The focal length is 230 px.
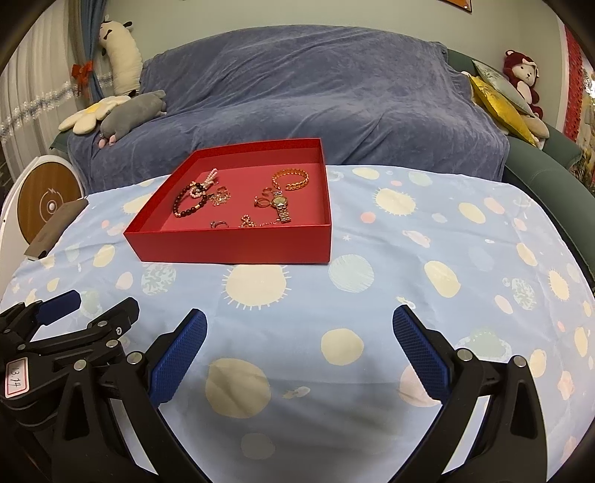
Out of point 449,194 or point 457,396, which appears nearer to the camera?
point 457,396

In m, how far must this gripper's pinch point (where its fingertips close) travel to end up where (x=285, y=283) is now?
0.09

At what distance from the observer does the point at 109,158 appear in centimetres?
78.0

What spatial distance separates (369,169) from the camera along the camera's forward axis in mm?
393

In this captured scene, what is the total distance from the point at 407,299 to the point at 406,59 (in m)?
1.43

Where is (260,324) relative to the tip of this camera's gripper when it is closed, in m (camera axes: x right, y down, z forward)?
(-0.034, 0.037, 0.061)

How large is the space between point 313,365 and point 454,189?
37.5 centimetres

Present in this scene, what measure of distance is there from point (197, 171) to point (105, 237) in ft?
0.71

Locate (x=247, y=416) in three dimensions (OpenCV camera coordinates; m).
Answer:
(-0.037, 0.129, 0.129)

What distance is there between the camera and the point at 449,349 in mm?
61

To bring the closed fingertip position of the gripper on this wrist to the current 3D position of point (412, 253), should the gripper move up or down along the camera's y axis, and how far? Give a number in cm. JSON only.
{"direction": "up", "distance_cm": 2.3}

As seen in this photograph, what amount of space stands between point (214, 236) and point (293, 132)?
657 millimetres

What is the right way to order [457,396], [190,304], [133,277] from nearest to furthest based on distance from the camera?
[457,396]
[190,304]
[133,277]

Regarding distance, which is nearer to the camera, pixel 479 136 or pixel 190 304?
pixel 190 304

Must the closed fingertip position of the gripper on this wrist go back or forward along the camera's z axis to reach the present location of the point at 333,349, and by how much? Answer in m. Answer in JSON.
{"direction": "forward", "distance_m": 0.041}

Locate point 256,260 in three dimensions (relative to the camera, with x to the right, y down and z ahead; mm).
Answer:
(-42, 20, 235)

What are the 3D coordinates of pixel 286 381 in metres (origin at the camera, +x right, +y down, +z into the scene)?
(-0.008, 0.107, 0.152)

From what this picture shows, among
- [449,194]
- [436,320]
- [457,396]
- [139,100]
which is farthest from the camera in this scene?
[139,100]

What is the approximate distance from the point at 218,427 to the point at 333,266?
0.19 meters

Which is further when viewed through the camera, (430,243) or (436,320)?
(430,243)

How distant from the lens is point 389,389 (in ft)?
0.46

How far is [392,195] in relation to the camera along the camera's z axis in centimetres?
32.6

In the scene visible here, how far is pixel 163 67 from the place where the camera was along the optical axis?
100.5 cm

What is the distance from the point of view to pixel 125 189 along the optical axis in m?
0.41

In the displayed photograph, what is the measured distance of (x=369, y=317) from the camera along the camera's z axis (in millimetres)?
190

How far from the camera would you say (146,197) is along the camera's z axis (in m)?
0.36

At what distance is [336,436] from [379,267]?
0.554ft
